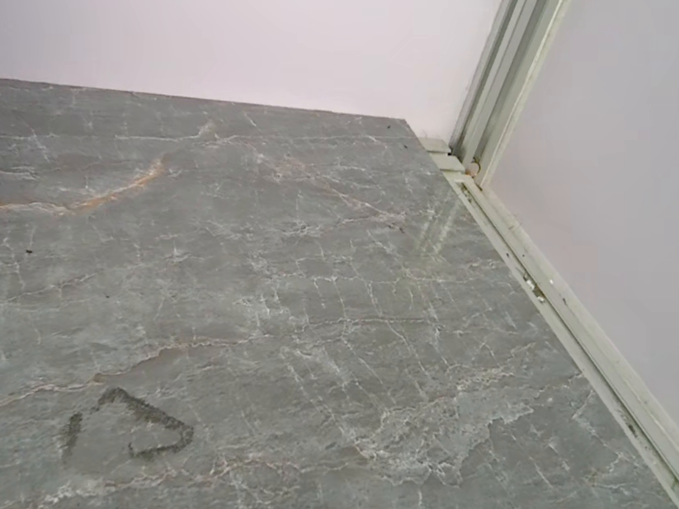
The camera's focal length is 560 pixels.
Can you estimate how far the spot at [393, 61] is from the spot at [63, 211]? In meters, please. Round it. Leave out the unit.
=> 0.30
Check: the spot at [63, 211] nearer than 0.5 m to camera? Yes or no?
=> Yes
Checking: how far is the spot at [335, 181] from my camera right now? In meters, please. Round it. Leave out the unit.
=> 0.40
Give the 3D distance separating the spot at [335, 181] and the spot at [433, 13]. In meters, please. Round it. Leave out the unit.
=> 0.17
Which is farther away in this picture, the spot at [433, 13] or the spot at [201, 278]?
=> spot at [433, 13]
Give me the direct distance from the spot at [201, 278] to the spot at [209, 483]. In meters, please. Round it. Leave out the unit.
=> 0.11
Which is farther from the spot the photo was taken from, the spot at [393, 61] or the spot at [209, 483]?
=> spot at [393, 61]
